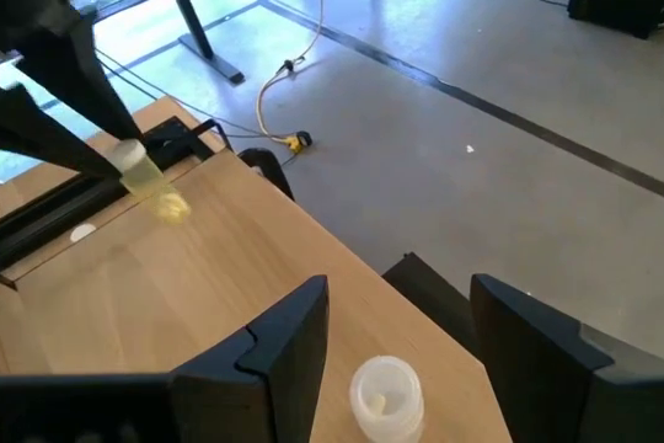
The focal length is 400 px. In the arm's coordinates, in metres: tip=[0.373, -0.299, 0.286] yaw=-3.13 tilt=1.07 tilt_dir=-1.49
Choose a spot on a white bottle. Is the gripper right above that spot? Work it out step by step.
White bottle: at (385, 396)
Spot straight below the gripper: (415, 390)
Gap right in the picture ≈ -0.013 m
Gap up in the picture ≈ -0.002 m
Picture right, in the arm's axes = (cos(yaw), sin(yaw)) = (cos(-3.13), sin(-3.13)) = (-1.000, -0.012)
Picture up, in the arm's axes = (-sin(yaw), cos(yaw)) = (0.012, -1.000)
Move = gap right · picture right + gap up · picture up = -0.013 · (-1.000, -0.012) + (-0.002) · (0.012, -1.000) = (0.013, 0.002) m
New position = tip + move = (0.373, -0.299) + (0.013, 0.002) = (0.386, -0.297) m
Length of the move = √(0.013² + 0.002²) = 0.013 m
Lined up (within 0.02 m)? 0.013 < 0.02, so yes
